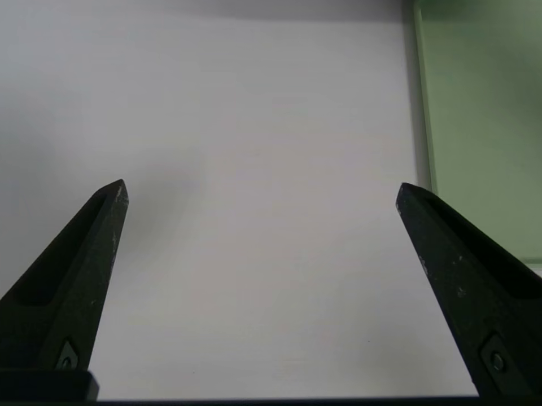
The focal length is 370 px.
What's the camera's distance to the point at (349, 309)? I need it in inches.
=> About 11.4 in.
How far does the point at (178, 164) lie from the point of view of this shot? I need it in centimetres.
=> About 29.4 cm.
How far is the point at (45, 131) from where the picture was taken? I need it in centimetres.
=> About 28.4 cm.
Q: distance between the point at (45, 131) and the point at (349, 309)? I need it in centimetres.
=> About 28.6 cm.
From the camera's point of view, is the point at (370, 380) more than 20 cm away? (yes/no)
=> Yes.
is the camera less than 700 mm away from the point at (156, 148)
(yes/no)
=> Yes.
